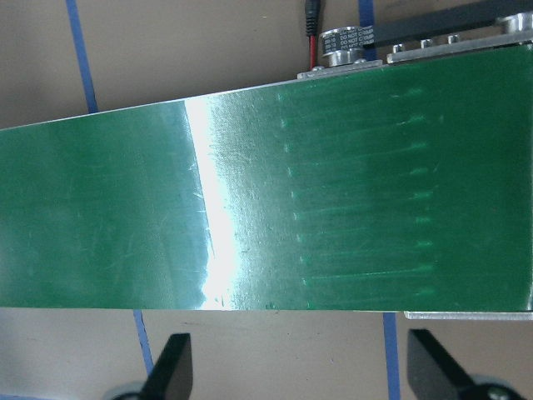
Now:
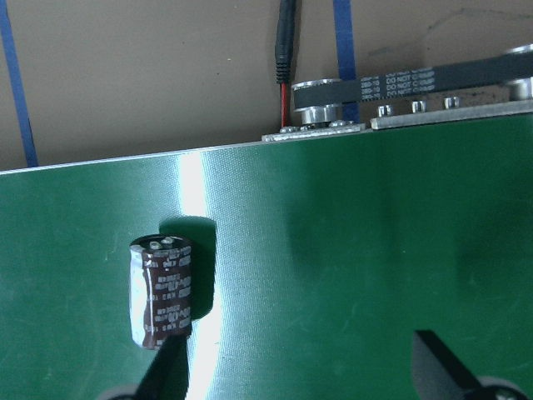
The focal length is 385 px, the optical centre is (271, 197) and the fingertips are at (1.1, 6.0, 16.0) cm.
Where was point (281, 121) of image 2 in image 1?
[310, 66]
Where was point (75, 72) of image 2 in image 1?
[131, 35]
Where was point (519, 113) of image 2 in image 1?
[507, 44]
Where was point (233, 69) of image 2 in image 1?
[268, 25]
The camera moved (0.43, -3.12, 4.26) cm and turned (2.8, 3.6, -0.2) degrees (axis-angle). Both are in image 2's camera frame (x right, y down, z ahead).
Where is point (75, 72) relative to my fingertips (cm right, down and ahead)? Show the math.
In image 1: (131, 35)
Lens distortion: small
Without the rotation = (131, 35) rotated by (-2.8, -3.6, 0.2) degrees = (107, 52)
Parallax in x = 107 − 75 = 32 px
Pixels from centre = 107 − 271 = -164 px
Depth = (focal length × move right − pixels from centre × move ahead) ÷ parallax = (385 × 0.43 − (-164) × 4.26) ÷ 32 = (165.55 − (-698.64)) ÷ 32 = 864.19 ÷ 32 = 27.0 cm
Right of the camera = (x − centre x) × depth ÷ focal length = (75 − 271) × 27.0 ÷ 385 = -13.7 cm
Down from the camera = (y − centre y) × depth ÷ focal length = (72 − 197) × 27.0 ÷ 385 = -8.8 cm
From the fingertips = (right, down, depth) − fingertips = (-13.7, -8.8, 27.0) − (1.1, 6.0, 16.0) = (-14.8, -14.8, 11.0) cm
Between the fingers? no
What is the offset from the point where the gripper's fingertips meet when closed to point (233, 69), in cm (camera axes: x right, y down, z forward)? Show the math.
In image 1: (268, 25)
Lens distortion: small
Without the rotation = (268, 25) rotated by (-2.8, -3.6, 0.2) degrees = (245, 47)
Parallax in y = 47 − 69 = -22 px
Pixels from centre = 47 − 197 = -150 px
Depth = (focal length × move down − pixels from centre × move ahead) ÷ parallax = (385 × (-3.12) − (-150) × 4.26) ÷ (-22) = (-1201.2 − (-639)) ÷ (-22) = -562.2 ÷ (-22) = 25.6 cm
Right of the camera = (x − centre x) × depth ÷ focal length = (233 − 271) × 25.6 ÷ 385 = -2.5 cm
Down from the camera = (y − centre y) × depth ÷ focal length = (69 − 197) × 25.6 ÷ 385 = -8.5 cm
From the fingertips = (right, down, depth) − fingertips = (-2.5, -8.5, 25.6) − (1.1, 6.0, 16.0) = (-3.6, -14.5, 9.6) cm
Between the fingers? no
